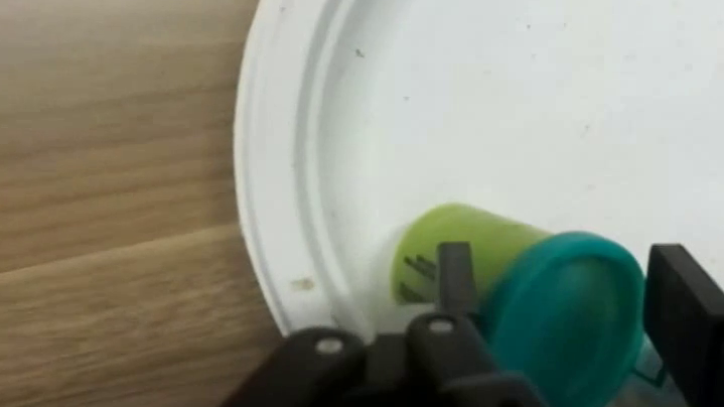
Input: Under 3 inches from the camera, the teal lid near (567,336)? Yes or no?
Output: no
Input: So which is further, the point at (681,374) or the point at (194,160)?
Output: the point at (194,160)
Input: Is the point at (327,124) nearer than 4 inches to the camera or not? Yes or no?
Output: no
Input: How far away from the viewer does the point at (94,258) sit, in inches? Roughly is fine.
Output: 8 inches
